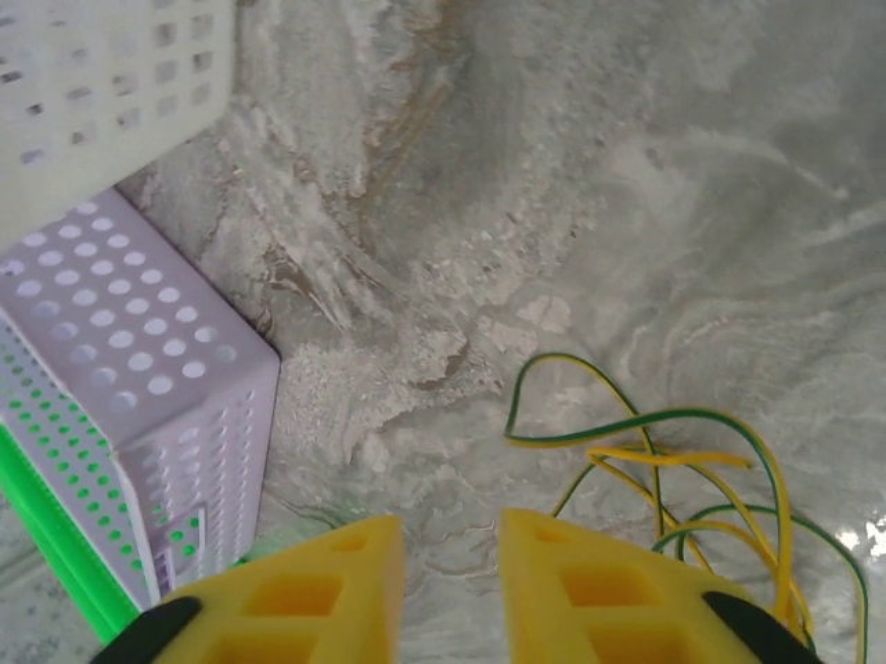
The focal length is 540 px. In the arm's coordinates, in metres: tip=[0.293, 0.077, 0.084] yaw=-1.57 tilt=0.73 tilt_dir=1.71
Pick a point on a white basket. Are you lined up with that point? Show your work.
White basket: pixel (108, 82)
Going straight down, the gripper lands at: (630, 360)
Gap right in the image ≈ -0.125 m
Gap up in the image ≈ 0.065 m
Image right, in the arm's axes = (cos(yaw), sin(yaw)) = (cos(-1.57), sin(-1.57)) = (0.001, -1.000)
Image up, in the arm's axes = (-sin(yaw), cos(yaw)) = (1.000, 0.001)
Move = gap right · image right + gap up · image up = -0.125 · (0.001, -1.000) + 0.065 · (1.000, 0.001) = (0.065, 0.125) m
Target = tip + move = (0.293, 0.077) + (0.065, 0.125) = (0.358, 0.202) m
Distance to move = √(0.065² + 0.125²) = 0.141 m
Lined up (within 0.02 m)? 0.141 ≥ 0.02, so no
